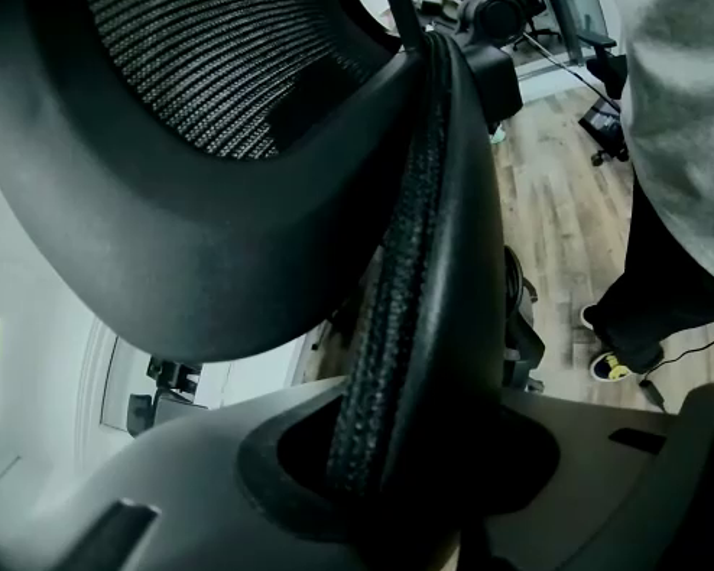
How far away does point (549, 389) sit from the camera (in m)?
0.63

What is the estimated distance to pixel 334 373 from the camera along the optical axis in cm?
156.7

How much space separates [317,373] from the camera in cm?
170.7

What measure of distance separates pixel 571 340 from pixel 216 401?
5.139 ft

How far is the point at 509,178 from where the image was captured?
3.561 feet

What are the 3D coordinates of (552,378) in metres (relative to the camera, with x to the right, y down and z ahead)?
(0.758, 0.393, 0.632)

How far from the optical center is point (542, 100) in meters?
1.02

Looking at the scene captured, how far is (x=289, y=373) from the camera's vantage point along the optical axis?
1.845 ft

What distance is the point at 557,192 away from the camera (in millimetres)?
821

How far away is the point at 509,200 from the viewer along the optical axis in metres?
1.04

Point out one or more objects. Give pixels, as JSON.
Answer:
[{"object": "mesh panel", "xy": [204, 26]}]

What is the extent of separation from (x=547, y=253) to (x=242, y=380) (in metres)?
1.42

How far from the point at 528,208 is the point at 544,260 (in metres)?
0.35

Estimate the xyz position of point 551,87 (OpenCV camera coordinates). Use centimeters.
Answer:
(152.6, -162.8, 92.4)

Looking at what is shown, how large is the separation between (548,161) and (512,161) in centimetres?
25.3
